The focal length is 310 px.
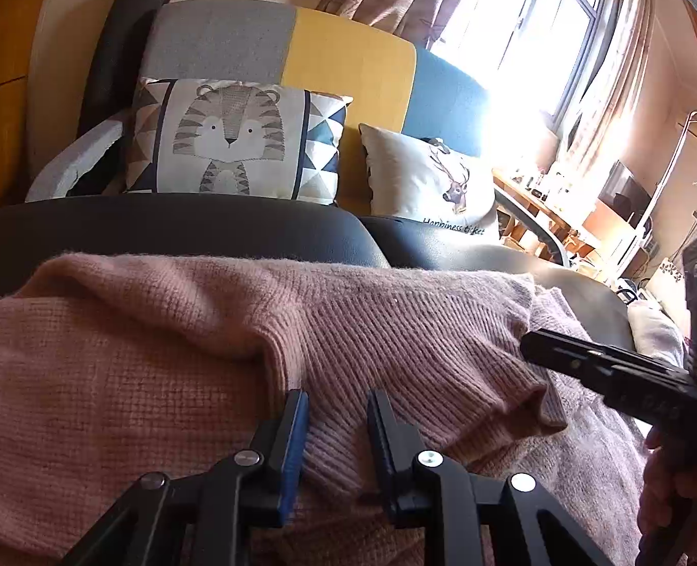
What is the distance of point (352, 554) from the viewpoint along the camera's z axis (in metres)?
0.079

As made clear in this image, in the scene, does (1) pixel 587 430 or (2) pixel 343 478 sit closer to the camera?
(2) pixel 343 478

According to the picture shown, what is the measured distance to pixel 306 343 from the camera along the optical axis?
0.416ft

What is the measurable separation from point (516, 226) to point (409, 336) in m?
1.830

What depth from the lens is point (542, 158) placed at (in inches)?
54.67

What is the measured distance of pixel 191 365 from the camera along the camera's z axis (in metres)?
0.116

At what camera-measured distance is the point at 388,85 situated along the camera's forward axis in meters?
0.772

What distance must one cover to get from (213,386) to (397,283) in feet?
0.342

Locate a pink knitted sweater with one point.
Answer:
(148, 367)

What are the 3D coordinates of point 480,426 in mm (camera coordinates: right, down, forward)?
(56, 59, 114)

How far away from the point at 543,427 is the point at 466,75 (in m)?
1.140

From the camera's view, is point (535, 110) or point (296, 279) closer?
point (296, 279)

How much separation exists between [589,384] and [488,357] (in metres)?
0.062

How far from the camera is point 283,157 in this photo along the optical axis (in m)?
0.649

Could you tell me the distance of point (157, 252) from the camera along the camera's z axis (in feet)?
0.671

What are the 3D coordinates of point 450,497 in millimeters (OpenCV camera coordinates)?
(25, 49, 58)

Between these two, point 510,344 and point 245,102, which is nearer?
point 510,344

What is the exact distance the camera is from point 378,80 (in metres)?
0.755

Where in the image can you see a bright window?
(535, 36)
